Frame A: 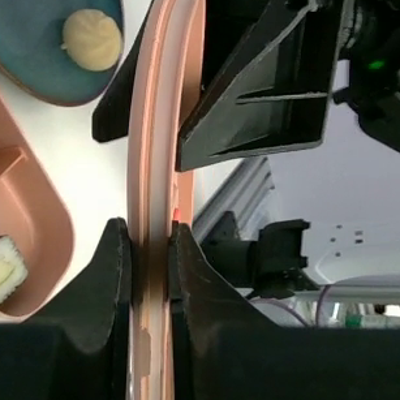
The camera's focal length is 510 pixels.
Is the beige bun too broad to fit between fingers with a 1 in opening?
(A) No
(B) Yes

(B) Yes

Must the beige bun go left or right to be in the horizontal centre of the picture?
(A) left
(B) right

(B) right

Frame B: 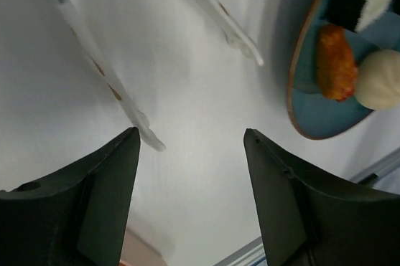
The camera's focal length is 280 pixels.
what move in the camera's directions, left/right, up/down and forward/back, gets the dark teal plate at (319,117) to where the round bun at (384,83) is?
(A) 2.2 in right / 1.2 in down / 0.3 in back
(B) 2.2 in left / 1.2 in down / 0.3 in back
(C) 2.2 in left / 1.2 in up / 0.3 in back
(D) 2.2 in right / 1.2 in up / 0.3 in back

(D) 2.2 in right / 1.2 in up / 0.3 in back

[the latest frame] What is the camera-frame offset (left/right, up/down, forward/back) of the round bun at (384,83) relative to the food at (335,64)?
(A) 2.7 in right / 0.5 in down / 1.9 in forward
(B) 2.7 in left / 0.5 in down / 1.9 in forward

(A) 2.7 in right / 0.5 in down / 1.9 in forward

